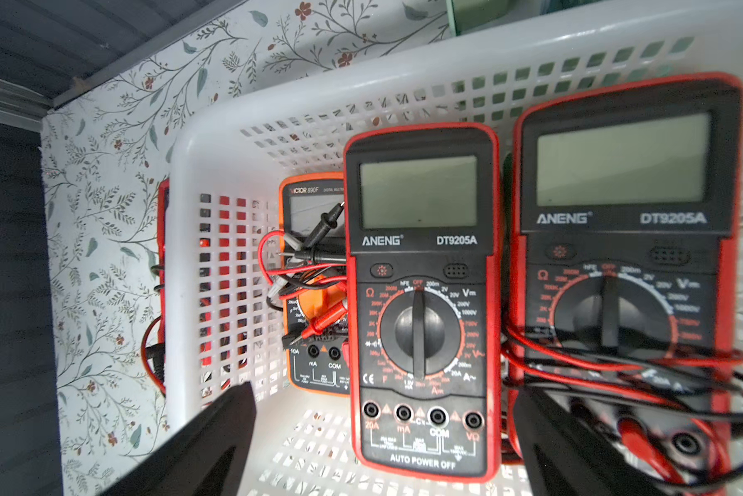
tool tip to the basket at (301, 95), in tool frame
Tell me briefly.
The fingertips need to go 5.3 cm to the left, 8.6 cm up and 12.7 cm forward.
